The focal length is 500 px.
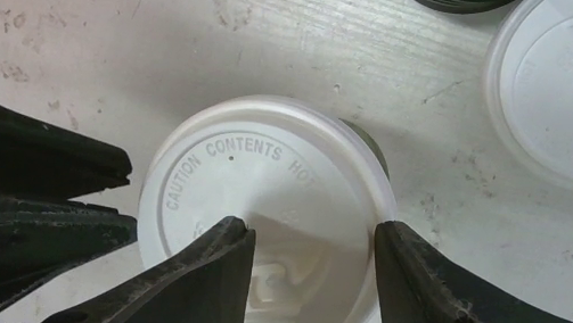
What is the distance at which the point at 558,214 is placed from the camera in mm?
233

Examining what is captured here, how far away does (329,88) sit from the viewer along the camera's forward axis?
0.851 feet

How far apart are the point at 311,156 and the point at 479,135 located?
0.129 metres

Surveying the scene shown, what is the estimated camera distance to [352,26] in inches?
9.88

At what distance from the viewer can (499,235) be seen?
244mm

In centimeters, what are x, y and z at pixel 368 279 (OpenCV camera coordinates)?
(2.4, 3.5, 14.4)

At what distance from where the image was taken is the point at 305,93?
0.264 m

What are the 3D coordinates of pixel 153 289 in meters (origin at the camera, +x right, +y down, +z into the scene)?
(-0.023, 0.023, 0.089)

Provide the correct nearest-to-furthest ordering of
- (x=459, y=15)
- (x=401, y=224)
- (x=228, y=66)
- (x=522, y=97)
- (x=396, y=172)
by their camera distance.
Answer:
1. (x=401, y=224)
2. (x=522, y=97)
3. (x=459, y=15)
4. (x=396, y=172)
5. (x=228, y=66)

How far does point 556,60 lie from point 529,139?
0.031 m

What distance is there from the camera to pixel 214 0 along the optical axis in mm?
272

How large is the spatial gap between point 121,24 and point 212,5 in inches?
2.31

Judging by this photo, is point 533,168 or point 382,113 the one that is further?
point 382,113

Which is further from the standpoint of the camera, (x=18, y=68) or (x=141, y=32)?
(x=18, y=68)

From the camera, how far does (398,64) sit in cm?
24.7

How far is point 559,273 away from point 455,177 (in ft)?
0.232

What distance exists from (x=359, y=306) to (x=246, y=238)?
0.040 meters

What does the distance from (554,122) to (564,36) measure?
0.032m

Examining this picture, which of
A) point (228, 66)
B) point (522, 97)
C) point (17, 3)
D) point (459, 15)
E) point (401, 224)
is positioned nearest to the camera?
point (401, 224)

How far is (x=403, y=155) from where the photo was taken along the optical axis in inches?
9.95

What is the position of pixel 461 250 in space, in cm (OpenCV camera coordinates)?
(9.2, 4.7, 25.1)

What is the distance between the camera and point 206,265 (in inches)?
4.00

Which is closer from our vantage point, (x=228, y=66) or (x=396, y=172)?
(x=396, y=172)
